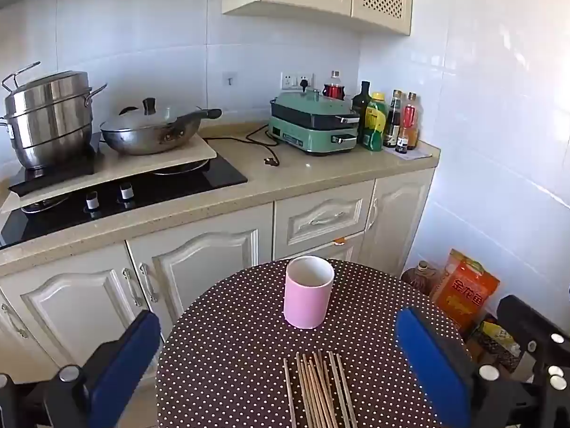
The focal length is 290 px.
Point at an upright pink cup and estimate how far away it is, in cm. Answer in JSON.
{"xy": [308, 298], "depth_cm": 45.5}
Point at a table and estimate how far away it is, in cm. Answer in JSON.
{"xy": [228, 385], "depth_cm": 39.8}
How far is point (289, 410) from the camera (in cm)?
36.8
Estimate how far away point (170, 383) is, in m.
0.39
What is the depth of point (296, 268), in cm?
49.8
